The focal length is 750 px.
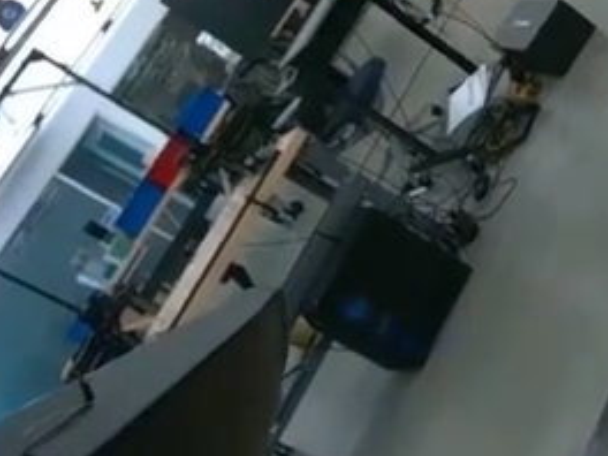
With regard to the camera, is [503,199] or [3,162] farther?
[3,162]

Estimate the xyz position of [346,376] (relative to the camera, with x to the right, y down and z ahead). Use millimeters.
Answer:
(213, 691, 3558)

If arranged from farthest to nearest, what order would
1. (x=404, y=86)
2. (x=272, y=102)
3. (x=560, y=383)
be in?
(x=404, y=86) → (x=272, y=102) → (x=560, y=383)

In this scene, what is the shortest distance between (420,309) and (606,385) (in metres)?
1.069

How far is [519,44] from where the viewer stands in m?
3.162

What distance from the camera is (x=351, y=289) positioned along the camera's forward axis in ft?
9.374

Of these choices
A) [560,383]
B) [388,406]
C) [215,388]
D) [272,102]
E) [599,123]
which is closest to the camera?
[215,388]

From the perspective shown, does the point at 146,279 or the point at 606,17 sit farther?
the point at 146,279

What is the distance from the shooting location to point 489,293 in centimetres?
277.1

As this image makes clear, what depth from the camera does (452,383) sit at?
266.9 cm

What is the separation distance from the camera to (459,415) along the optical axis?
2.509 metres

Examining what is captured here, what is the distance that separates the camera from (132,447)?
0.235ft

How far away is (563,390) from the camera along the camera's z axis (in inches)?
82.00

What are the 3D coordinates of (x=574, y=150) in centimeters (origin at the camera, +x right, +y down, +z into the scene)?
(104.2, -29.5, 274.5)

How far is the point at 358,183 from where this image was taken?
3.010m

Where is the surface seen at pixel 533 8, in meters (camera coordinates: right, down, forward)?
(1.041, -1.006, 3.242)

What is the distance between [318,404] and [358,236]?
1.178m

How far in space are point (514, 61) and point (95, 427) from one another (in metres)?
3.447

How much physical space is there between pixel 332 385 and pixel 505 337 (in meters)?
1.328

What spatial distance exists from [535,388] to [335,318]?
2.909ft

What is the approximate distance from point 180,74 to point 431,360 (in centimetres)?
236.3

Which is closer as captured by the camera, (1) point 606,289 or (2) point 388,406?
(1) point 606,289

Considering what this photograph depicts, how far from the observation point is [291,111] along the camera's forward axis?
351.0cm
